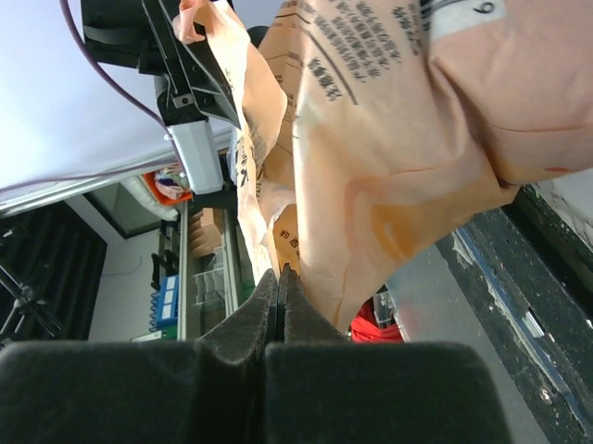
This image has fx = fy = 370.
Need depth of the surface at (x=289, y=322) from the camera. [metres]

Approximately 0.087m

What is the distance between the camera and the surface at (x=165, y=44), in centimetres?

Approximately 30.8cm

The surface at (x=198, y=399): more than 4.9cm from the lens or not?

No

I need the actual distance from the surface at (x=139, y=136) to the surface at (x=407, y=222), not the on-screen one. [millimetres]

Approximately 810mm

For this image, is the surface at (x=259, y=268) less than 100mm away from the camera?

No

